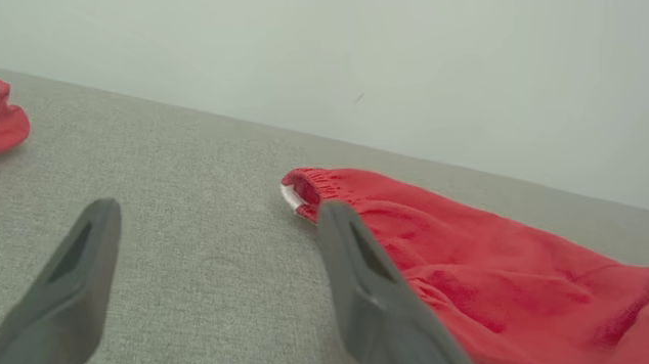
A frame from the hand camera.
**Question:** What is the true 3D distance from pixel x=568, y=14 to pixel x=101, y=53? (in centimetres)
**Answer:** 60.9 centimeters

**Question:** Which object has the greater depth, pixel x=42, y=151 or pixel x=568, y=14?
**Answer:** Pixel x=568, y=14

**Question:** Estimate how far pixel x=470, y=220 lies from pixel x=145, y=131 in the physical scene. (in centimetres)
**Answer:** 24.5 centimeters

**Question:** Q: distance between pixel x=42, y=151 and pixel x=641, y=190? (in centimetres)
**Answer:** 90.3 centimeters

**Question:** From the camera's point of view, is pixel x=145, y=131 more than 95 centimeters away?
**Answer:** No

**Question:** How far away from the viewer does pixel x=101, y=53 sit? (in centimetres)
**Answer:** 59.6 centimeters

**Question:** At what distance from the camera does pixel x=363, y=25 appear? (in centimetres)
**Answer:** 66.9 centimeters

